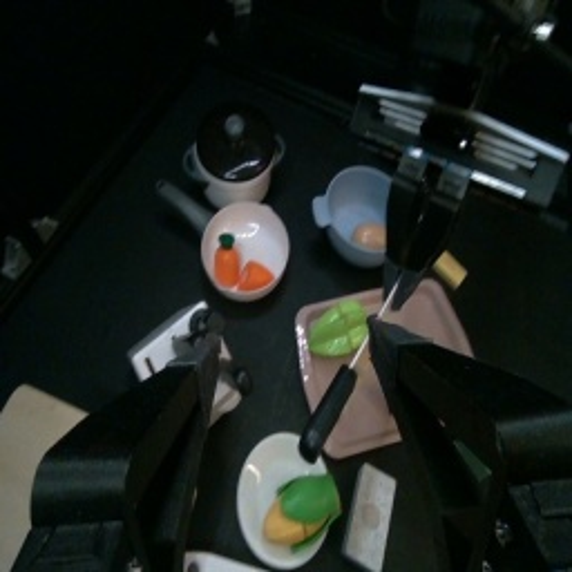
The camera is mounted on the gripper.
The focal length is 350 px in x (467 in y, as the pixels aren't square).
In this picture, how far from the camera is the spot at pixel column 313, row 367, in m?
0.418 m

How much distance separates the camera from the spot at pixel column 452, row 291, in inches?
18.8 in

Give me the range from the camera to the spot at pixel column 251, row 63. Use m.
0.634 m

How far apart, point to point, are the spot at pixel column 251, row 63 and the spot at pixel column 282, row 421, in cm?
48.6 cm

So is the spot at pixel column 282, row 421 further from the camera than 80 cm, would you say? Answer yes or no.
no

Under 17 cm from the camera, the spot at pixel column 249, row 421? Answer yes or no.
no

